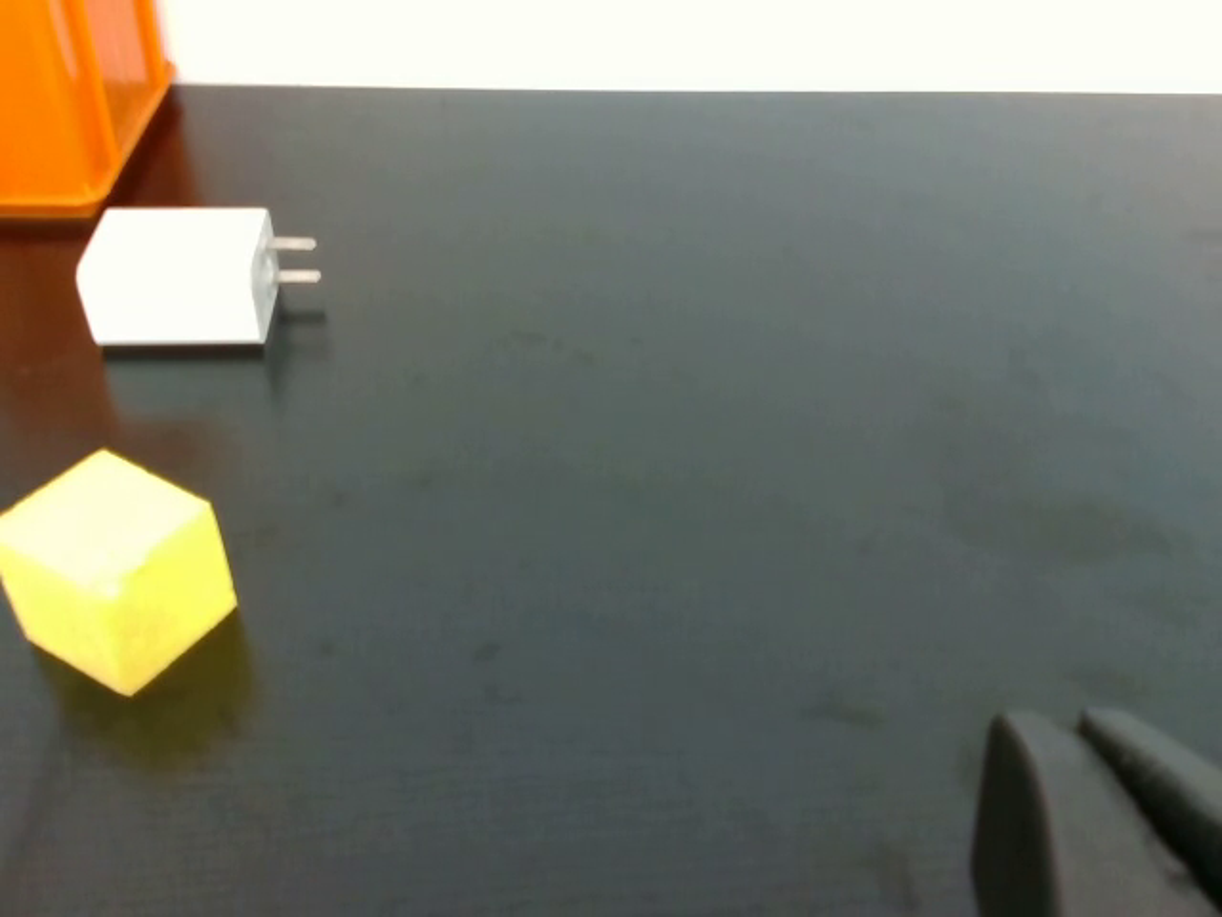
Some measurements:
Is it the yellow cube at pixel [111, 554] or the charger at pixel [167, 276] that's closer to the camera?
The yellow cube is the nearer one.

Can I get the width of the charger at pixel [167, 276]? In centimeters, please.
About 4.7 cm across.

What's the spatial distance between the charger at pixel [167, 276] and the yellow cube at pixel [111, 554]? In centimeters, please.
Just about 13.3 cm.

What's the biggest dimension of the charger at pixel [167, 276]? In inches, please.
Estimated 2.9 in.

